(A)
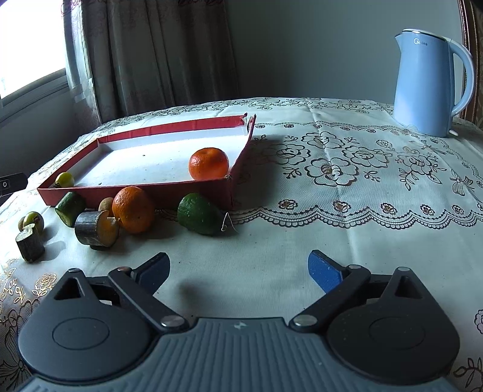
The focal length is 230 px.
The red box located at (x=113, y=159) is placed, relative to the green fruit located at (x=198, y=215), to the left in this shot.
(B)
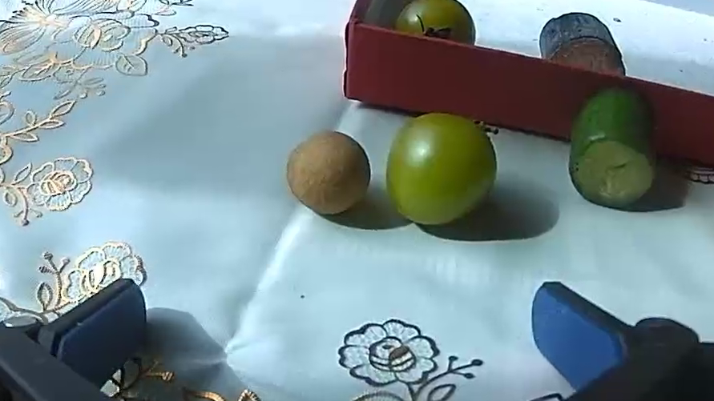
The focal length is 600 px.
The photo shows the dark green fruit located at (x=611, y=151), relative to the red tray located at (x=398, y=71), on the right.
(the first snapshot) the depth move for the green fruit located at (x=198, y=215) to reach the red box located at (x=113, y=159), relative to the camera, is farther
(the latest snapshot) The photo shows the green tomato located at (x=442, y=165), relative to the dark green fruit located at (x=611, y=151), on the left.
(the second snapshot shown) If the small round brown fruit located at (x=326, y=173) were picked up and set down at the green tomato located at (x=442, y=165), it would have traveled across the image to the right.
